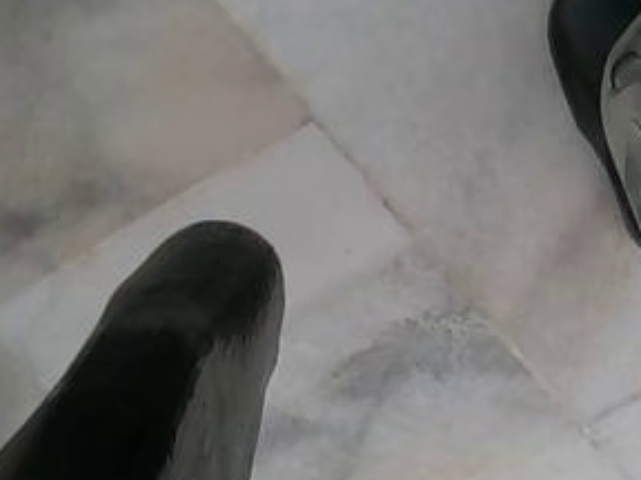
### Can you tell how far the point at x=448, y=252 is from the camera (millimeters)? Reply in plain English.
Seen from the camera, the point at x=448, y=252 lies at a depth of 605 millimeters.

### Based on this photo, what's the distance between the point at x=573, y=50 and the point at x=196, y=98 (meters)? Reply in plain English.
The actual distance between the point at x=573, y=50 and the point at x=196, y=98 is close to 0.247 meters.

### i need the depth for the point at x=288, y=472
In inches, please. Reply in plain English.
From the viewpoint of this photo, the point at x=288, y=472 is 26.4 inches away.

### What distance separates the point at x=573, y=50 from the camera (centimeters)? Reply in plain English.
In camera coordinates, the point at x=573, y=50 has a depth of 52.8 centimeters.

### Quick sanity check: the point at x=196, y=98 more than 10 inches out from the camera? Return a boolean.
true

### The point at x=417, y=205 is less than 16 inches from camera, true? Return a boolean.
false

